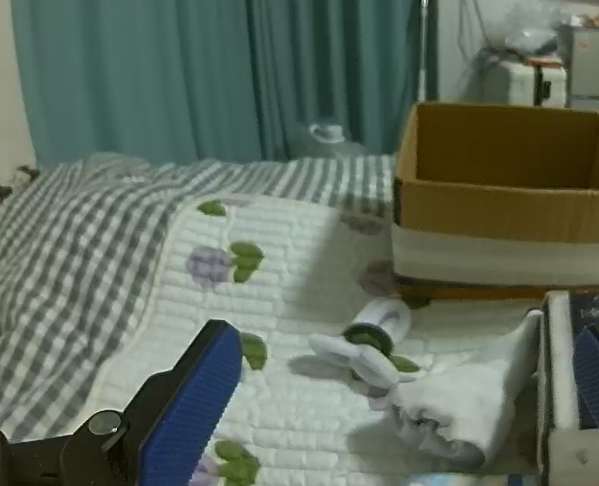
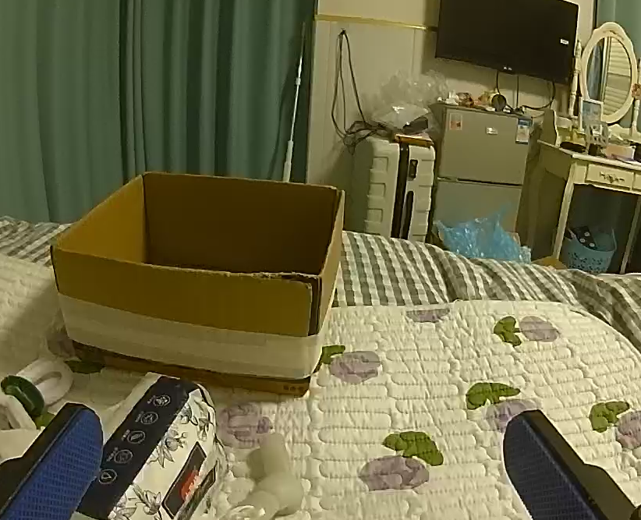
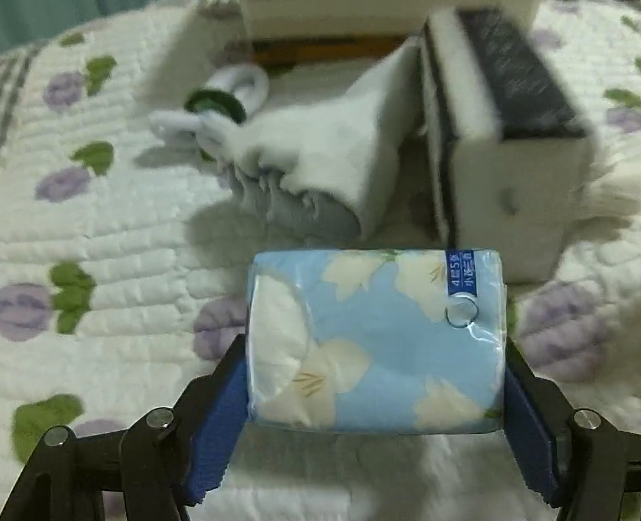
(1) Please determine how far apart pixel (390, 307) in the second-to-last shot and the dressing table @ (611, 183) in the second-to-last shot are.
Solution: approx 1.844 m
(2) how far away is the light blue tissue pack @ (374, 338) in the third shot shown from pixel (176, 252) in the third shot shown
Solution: Close to 0.121 m.
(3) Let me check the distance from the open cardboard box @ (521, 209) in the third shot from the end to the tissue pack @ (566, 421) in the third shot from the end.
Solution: They're about 0.166 m apart.
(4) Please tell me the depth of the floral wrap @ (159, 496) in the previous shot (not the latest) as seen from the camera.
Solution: About 0.209 m.
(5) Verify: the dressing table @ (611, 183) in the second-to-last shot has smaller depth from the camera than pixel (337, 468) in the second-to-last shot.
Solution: No
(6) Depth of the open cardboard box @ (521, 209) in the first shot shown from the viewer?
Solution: The open cardboard box @ (521, 209) in the first shot shown sits about 0.304 m away.
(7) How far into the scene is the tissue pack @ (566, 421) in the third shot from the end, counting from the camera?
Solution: I'd say 0.186 m.
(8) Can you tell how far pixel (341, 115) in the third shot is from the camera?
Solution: About 0.150 m from the camera.
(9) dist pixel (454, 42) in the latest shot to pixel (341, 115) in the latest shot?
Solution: roughly 0.057 m
